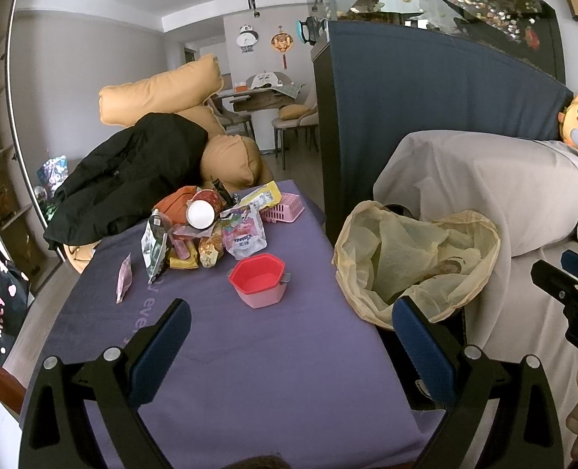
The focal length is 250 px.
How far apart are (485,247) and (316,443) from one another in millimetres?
335

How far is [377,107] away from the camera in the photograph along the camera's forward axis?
49.4cm

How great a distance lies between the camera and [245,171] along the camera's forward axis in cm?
68.0

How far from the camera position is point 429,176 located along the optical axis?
41.5 centimetres

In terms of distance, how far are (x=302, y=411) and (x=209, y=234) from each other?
306 millimetres

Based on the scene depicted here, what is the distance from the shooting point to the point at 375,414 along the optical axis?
6.53 inches

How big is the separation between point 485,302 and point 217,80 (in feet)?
4.240

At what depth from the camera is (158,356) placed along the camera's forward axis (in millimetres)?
74

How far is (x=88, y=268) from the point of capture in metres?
0.446

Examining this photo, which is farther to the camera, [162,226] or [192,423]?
[162,226]

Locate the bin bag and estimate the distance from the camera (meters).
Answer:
(416, 258), 0.352 meters

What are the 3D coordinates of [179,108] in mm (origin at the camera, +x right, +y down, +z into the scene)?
(-518, -598, 1007)

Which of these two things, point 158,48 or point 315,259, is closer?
point 315,259

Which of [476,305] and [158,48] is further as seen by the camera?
[158,48]

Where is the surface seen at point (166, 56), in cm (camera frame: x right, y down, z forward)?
(-218.9, -317.4, 328.6)

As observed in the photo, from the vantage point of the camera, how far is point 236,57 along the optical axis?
11.469ft

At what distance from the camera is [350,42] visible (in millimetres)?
411

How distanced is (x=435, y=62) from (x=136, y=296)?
0.782 metres
